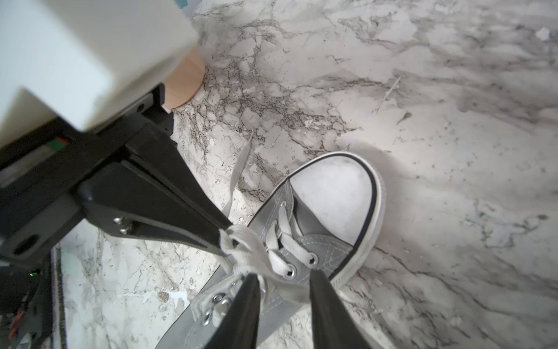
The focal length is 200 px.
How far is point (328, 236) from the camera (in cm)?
13.1
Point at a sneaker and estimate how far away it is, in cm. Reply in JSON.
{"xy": [314, 227], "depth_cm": 13.7}
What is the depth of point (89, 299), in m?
0.268
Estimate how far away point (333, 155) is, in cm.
15.7
